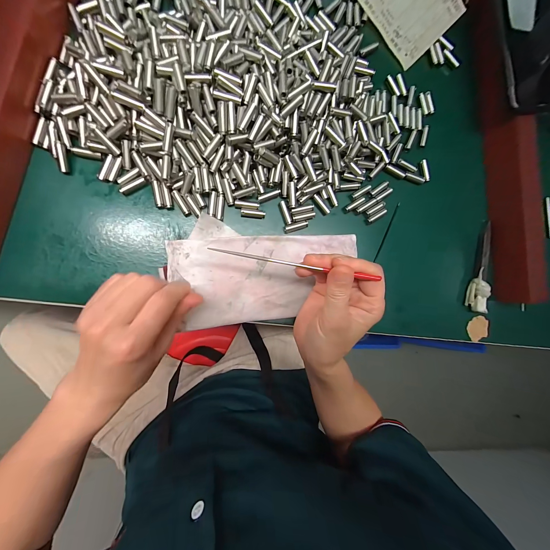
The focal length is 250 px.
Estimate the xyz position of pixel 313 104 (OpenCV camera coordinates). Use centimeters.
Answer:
(3.7, -16.1, 23.6)

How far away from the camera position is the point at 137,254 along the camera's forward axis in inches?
9.46

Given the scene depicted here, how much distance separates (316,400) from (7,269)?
0.344 m

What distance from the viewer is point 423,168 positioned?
28.3 cm

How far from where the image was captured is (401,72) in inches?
11.11

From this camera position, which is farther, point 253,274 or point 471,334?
point 471,334

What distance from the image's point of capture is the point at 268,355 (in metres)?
0.440

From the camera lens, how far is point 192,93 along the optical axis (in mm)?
213

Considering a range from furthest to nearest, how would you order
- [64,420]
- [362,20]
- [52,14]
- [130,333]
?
[362,20]
[52,14]
[64,420]
[130,333]

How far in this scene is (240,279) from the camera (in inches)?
9.92

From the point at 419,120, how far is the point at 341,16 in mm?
140

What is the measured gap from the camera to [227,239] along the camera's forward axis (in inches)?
9.82

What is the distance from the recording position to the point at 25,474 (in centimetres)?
18.8

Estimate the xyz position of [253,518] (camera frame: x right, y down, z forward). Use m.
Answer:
(-0.016, 0.175, 0.179)

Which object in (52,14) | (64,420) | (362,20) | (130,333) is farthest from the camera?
(362,20)

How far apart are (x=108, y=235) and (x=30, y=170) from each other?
0.087m

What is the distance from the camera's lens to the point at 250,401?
371 mm

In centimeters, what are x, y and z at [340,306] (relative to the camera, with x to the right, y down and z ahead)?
(5.1, 2.4, 19.4)

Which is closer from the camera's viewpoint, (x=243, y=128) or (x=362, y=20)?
(x=243, y=128)

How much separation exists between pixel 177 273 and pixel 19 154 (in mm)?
165

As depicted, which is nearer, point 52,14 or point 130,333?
point 130,333

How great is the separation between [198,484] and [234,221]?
0.235 m

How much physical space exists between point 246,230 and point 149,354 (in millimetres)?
143
